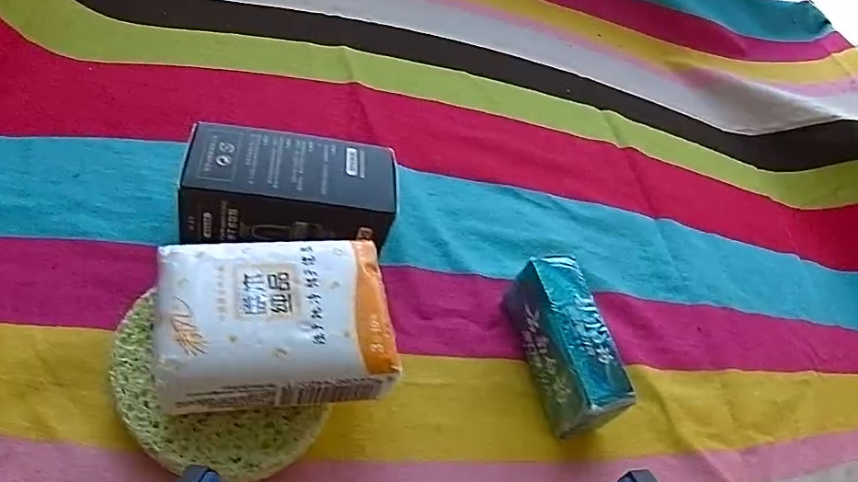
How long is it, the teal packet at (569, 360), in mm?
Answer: 73 mm
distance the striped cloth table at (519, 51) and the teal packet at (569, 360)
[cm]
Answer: 28.9 cm
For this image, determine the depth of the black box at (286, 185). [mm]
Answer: 200 mm
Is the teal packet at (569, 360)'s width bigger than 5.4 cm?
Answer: no
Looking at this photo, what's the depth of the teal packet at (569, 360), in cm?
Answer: 21.2 cm
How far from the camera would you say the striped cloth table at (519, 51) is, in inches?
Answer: 15.6 in
